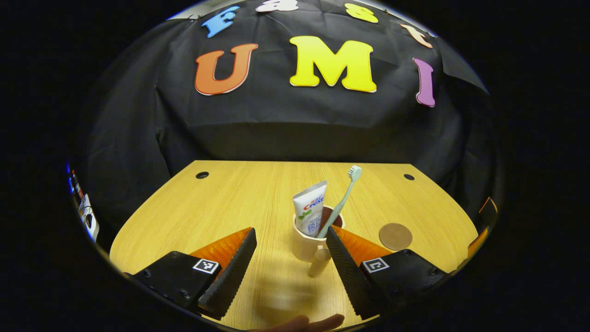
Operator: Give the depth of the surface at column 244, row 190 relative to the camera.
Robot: approximately 14.8 inches
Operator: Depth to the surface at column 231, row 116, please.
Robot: approximately 19.0 inches
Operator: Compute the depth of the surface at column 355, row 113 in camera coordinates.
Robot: approximately 18.3 inches
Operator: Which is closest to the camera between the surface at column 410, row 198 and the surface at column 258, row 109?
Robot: the surface at column 410, row 198
